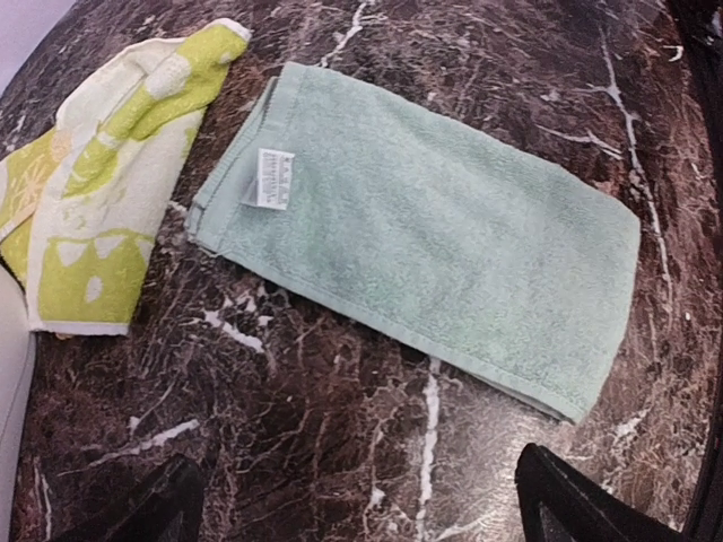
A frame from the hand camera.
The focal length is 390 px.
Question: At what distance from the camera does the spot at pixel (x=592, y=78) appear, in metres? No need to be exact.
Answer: Depth: 0.25 m.

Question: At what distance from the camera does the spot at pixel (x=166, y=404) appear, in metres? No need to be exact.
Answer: Depth: 0.19 m.

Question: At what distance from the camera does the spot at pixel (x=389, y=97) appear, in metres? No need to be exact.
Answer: Depth: 0.21 m.

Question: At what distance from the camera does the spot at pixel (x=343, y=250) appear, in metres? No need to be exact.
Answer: Depth: 0.19 m.

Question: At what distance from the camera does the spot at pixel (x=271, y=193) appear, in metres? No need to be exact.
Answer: Depth: 0.18 m.

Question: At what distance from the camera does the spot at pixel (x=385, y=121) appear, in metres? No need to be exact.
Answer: Depth: 0.21 m.

